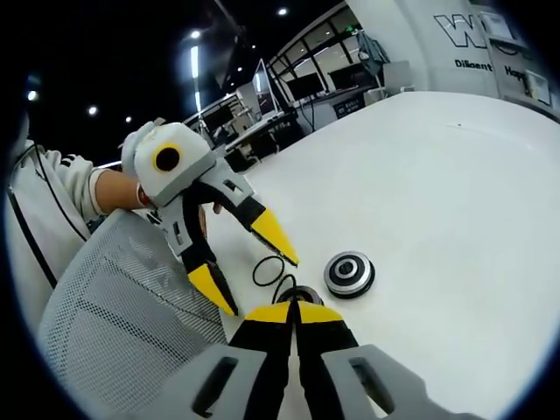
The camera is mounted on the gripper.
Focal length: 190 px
Need to know if the spot at x=153, y=236 is further from the camera than the spot at x=360, y=78. Yes or no?

no

Is it the case that the spot at x=237, y=289 is closer to the camera than the spot at x=308, y=118? Yes or no?

yes

camera to the spot at x=230, y=227 longer than camera to the spot at x=150, y=333? Yes or no?

yes

